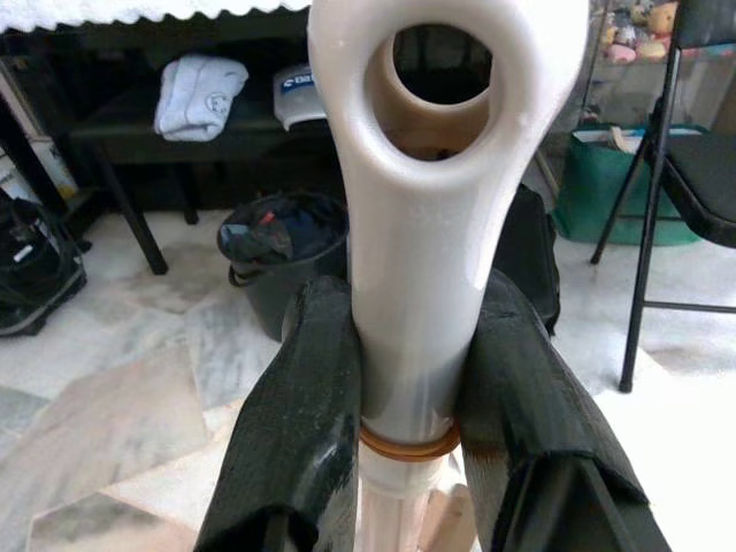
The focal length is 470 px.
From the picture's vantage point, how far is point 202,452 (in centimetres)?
86.4

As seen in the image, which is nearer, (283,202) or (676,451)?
(676,451)

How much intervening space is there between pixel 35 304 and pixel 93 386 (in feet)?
0.898

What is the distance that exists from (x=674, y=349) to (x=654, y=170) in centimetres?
38.5

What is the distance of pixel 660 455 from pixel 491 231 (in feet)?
3.101

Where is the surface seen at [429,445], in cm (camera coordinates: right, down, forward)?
(1.1, 3.3, 9.0)

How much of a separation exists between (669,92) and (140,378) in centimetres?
115.4

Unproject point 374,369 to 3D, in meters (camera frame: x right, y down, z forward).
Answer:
(0.001, 0.016, 0.078)

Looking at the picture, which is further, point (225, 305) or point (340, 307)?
point (225, 305)

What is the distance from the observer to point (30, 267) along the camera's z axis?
107.6 centimetres

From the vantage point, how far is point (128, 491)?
822 millimetres

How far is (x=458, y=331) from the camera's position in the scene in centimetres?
7.1

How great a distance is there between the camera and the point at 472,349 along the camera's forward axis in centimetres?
7.4

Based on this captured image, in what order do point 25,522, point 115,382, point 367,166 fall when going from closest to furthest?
point 367,166 < point 25,522 < point 115,382

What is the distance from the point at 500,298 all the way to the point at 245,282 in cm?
87.9

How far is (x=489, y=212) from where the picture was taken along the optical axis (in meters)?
0.060

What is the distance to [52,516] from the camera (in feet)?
2.628

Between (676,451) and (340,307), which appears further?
(676,451)

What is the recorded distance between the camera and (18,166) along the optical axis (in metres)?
1.214

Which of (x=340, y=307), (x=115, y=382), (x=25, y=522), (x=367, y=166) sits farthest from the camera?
(x=115, y=382)

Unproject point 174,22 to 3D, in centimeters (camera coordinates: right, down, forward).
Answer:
(-37.9, -48.8, 90.6)

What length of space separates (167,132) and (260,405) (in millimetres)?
995

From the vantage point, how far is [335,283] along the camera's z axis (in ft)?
0.295
